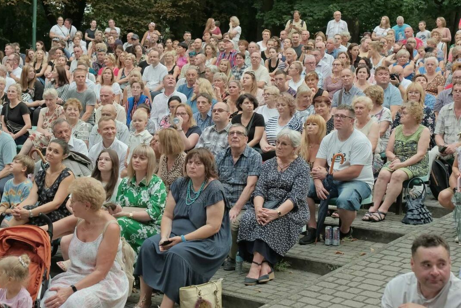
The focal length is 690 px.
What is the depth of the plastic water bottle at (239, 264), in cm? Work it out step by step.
Opposite edges: (238, 253), (238, 273)
Physical size: about 19.7 cm
Size in pixels = 273 - 253 = 20 px
Depth = focal length * physical size / size in pixels = 690 * 19.7 / 20 = 679.6 cm
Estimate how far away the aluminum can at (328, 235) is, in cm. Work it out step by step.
Opposite edges: (328, 225), (328, 245)
Physical size: about 20.8 cm
Size in pixels = 245 - 225 = 20 px
Depth = focal length * physical size / size in pixels = 690 * 20.8 / 20 = 717.6 cm
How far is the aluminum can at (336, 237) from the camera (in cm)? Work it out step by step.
Opposite edges: (336, 226), (336, 245)
Physical size: about 20.4 cm
Size in pixels = 245 - 226 = 19 px
Depth = focal length * physical size / size in pixels = 690 * 20.4 / 19 = 740.8 cm
